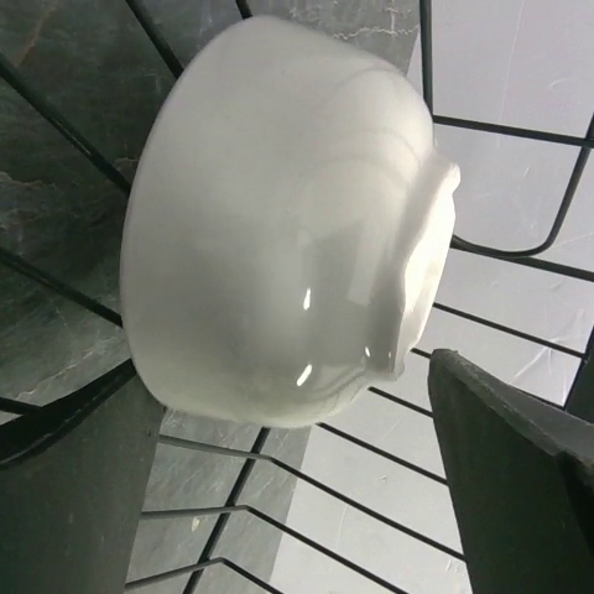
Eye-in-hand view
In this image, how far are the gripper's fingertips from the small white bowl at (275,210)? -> Approx. 2.4 inches.
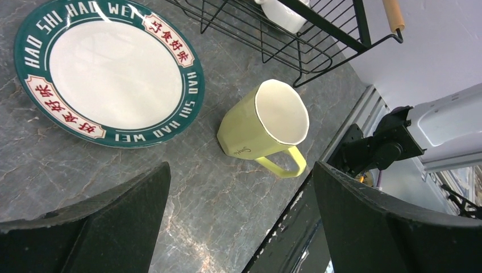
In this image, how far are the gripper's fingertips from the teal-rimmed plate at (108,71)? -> Approx. 9.4 inches.
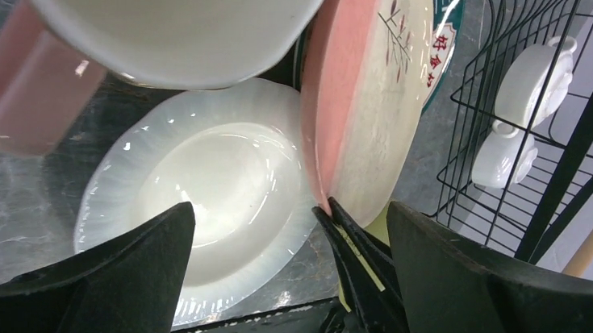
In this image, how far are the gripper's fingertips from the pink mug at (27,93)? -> Approx. 3.9 inches.
